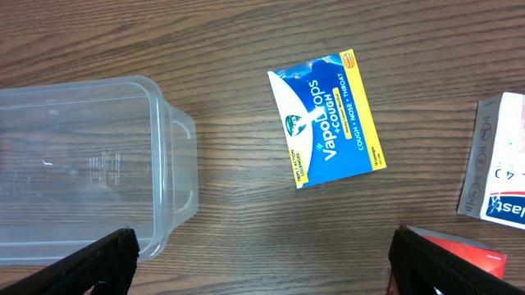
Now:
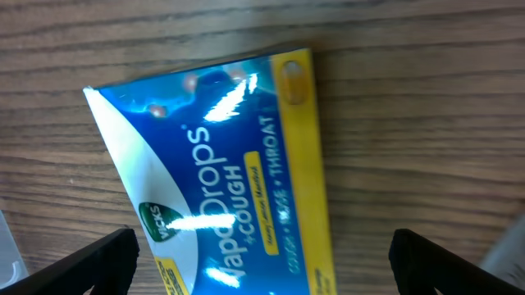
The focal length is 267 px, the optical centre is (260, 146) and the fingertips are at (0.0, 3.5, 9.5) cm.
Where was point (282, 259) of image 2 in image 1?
[354, 141]
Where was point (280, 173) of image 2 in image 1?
[348, 95]
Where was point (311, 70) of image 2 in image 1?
[354, 56]
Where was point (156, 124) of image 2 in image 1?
[295, 81]
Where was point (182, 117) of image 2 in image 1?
[306, 77]
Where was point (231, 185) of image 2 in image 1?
[327, 103]
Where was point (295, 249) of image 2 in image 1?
[359, 134]
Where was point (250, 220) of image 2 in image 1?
[337, 119]
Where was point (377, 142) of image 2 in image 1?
[389, 96]
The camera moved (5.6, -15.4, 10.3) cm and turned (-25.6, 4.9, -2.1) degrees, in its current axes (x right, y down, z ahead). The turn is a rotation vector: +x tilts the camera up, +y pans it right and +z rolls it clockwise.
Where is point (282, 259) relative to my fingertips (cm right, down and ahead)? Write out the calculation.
In image 1: (354, 141)
Lens distortion: small
With the camera's turn undone = (354, 141) rotated by (25.6, -4.9, 2.1) degrees = (340, 17)
Parallax in y = 17 - 259 = -242 px
Pixels from centre = 17 - 146 = -129 px
Depth = (focal length * move down - pixels from centre * move ahead) / parallax = (267 * (-15.4) - (-129) * 10.3) / (-242) = (-4111.8 - (-1328.7)) / (-242) = -2783.1 / (-242) = 11.5 cm
Right of the camera = (x - centre x) * depth / focal length = (282 - 260) * 11.5 / 267 = 0.9 cm
Down from the camera = (y - centre y) * depth / focal length = (259 - 146) * 11.5 / 267 = 4.9 cm
From the fingertips = (right, down, depth) - fingertips = (0.9, 4.9, 11.5) - (0.0, 3.5, 9.5) = (0.9, 1.4, 2.0) cm
Between the fingers? no
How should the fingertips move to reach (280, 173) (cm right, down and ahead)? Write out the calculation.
In image 1: (348, 95)
Lens distortion: small
With the camera's turn undone = (348, 95) rotated by (25.6, -4.9, 2.1) degrees = (343, -43)
Parallax in y = -43 - 173 = -216 px
Pixels from centre = -43 - 146 = -189 px
Depth = (focal length * move down - pixels from centre * move ahead) / parallax = (267 * (-15.4) - (-189) * 10.3) / (-216) = (-4111.8 - (-1946.7)) / (-216) = -2165.1 / (-216) = 10.0 cm
Right of the camera = (x - centre x) * depth / focal length = (280 - 260) * 10.0 / 267 = 0.7 cm
Down from the camera = (y - centre y) * depth / focal length = (173 - 146) * 10.0 / 267 = 1.0 cm
From the fingertips = (right, down, depth) - fingertips = (0.7, 1.0, 10.0) - (0.0, 3.5, 9.5) = (0.7, -2.5, 0.5) cm
Between the fingers? no
